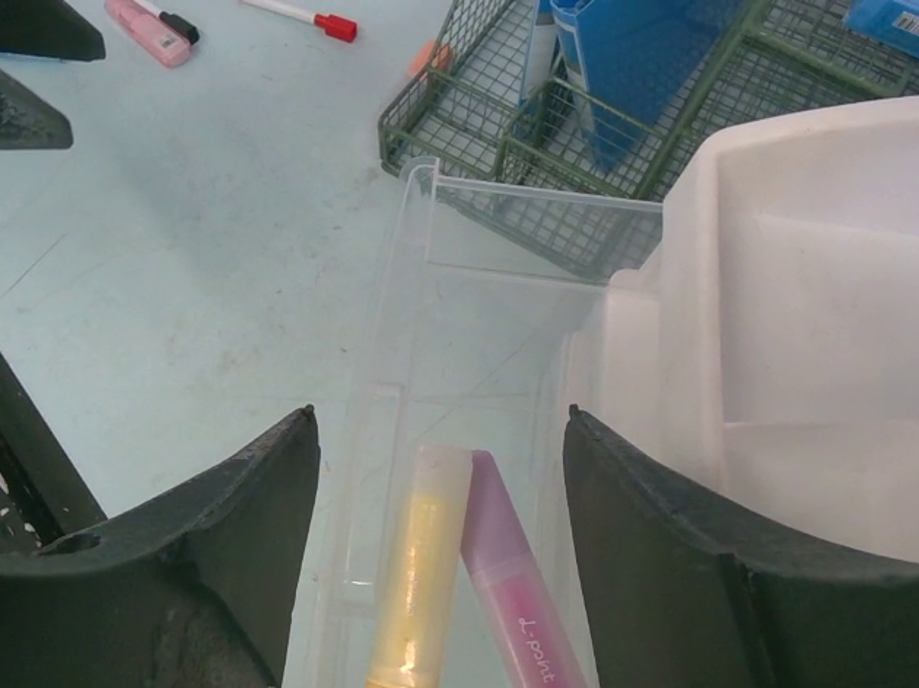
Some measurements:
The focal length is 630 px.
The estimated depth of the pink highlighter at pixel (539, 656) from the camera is 20.3 centimetres.
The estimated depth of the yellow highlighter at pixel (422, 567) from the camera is 20.5 centimetres.
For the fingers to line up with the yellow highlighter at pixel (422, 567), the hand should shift 0.7 centimetres left.
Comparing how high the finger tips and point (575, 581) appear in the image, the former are higher.
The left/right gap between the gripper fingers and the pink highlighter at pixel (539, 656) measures 3.1 centimetres right.
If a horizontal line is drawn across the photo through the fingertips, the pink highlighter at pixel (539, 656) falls below it.
